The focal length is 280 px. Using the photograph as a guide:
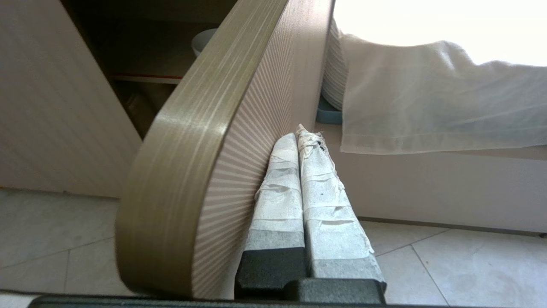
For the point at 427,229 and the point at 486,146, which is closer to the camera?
the point at 486,146

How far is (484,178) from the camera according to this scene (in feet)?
2.310

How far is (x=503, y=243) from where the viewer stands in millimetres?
942

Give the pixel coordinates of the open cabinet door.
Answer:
(222, 128)

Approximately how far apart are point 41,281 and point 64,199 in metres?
0.300

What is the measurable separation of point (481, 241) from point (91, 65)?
1.250 metres

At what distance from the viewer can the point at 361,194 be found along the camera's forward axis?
0.839 metres

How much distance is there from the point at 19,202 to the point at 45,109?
0.671 metres

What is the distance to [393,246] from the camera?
3.108ft

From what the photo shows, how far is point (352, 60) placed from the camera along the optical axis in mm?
555

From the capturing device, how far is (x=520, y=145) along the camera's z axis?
63.4cm

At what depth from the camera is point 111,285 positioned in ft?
2.816

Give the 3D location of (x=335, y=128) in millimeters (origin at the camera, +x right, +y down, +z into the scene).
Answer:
(151, -67, 682)

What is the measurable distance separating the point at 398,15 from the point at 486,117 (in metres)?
0.299

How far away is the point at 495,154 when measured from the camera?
634 millimetres

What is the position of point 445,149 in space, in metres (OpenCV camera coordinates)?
(0.396, -0.015, 0.633)

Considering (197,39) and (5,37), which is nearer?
(5,37)

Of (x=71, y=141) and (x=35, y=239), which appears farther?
(x=35, y=239)
